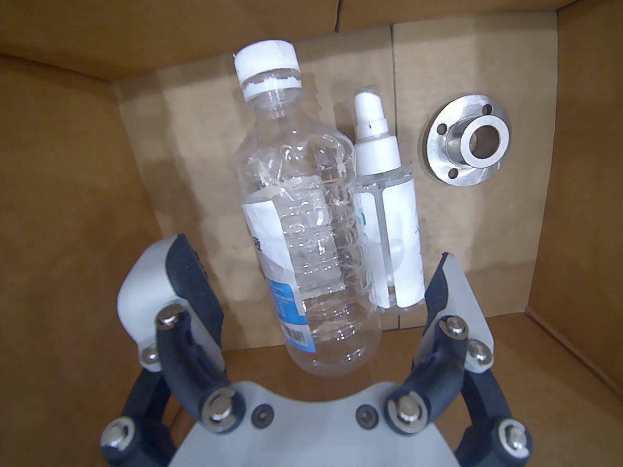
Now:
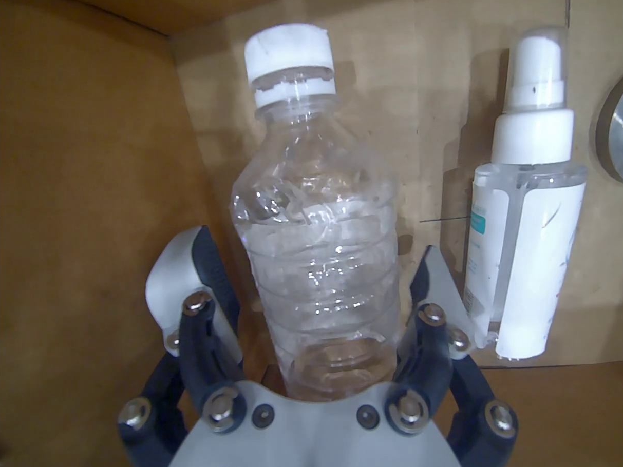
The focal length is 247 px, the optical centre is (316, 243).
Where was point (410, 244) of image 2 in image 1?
hidden
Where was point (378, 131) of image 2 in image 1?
hidden
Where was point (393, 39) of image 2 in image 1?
hidden
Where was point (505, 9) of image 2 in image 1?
[349, 71]
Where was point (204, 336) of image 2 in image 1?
on the gripper
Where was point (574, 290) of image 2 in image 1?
[429, 262]
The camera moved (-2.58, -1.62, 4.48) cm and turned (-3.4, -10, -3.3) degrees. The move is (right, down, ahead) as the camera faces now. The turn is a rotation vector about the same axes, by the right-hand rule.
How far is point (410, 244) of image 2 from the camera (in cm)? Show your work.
Match in image 1: hidden, so can't triangulate
Estimated depth ≈ 13.6 cm
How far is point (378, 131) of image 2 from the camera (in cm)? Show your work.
Match in image 1: hidden, so can't triangulate
Estimated depth ≈ 11.5 cm
